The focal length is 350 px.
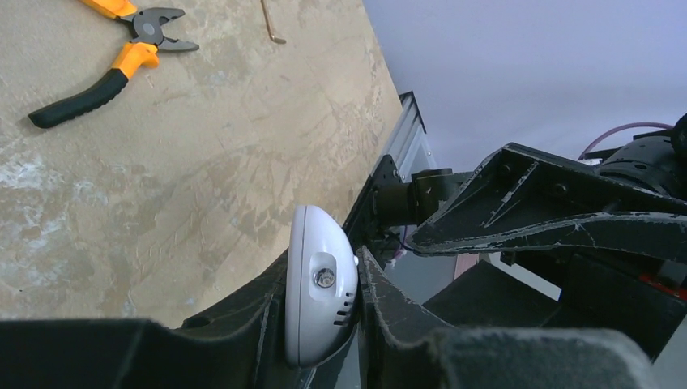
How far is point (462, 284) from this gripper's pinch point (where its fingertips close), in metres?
0.11

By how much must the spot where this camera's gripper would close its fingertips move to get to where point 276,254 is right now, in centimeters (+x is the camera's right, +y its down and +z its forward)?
(-6.5, 3.3, 20.1)

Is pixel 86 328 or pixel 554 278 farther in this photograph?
pixel 554 278

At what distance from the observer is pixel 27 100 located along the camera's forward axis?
0.644ft

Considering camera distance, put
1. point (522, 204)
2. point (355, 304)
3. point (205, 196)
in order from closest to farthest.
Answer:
point (355, 304) < point (522, 204) < point (205, 196)

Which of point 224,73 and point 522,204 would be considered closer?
point 522,204

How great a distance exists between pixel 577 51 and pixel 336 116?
1.384ft

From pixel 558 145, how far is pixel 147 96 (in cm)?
70.0

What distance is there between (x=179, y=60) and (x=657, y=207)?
0.32 m

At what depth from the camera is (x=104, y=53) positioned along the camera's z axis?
233 millimetres

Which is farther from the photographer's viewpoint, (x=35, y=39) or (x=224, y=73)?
(x=224, y=73)

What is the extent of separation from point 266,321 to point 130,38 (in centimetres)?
26.2

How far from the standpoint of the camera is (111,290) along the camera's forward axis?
8.75 inches

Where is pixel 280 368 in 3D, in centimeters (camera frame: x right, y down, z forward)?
(-1.8, 4.5, 9.1)

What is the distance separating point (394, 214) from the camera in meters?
0.49

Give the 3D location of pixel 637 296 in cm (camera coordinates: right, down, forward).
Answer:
(14.4, 4.9, 17.2)

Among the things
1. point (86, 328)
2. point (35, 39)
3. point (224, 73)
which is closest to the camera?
point (86, 328)

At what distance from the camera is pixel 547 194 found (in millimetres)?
183

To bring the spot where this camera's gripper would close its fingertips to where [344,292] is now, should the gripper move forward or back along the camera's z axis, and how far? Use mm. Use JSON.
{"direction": "back", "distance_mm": 47}

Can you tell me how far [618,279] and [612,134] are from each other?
587 millimetres

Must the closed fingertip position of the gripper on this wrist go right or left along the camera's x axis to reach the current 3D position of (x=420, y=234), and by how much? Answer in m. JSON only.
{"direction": "right", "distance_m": 0.043}

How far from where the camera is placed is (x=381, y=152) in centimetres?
57.8

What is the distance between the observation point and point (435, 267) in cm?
73.6

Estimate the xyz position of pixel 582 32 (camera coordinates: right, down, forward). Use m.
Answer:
(0.370, -0.262, 0.545)

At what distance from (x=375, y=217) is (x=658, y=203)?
370 millimetres

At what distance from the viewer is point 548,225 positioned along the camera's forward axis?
160mm

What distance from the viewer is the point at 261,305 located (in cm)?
8.3
